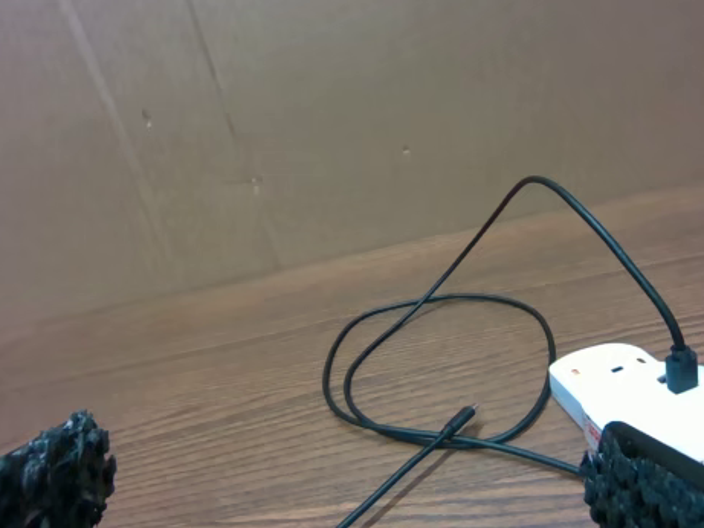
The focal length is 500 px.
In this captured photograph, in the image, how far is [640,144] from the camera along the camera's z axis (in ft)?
1.856

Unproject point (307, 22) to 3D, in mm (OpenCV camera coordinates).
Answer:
(-48, -264, 538)

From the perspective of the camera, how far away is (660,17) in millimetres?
511

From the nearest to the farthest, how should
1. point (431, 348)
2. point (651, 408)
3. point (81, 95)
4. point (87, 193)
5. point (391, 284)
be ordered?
point (651, 408) < point (431, 348) < point (391, 284) < point (81, 95) < point (87, 193)

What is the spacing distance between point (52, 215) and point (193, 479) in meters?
0.462

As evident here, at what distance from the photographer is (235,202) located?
2.061 feet

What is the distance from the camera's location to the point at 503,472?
294 mm

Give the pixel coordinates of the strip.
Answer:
(623, 379)

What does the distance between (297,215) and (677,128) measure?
1.497ft

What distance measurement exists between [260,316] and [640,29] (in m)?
0.512

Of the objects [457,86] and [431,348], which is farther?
[457,86]

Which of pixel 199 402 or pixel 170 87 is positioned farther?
pixel 170 87

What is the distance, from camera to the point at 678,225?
494 mm

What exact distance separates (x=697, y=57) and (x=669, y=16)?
0.183 feet

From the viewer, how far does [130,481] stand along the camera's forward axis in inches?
14.66

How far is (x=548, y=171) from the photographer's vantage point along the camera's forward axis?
1.923 ft

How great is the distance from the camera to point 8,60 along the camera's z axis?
576mm

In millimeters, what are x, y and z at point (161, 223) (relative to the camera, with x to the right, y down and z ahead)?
(-248, -53, 647)
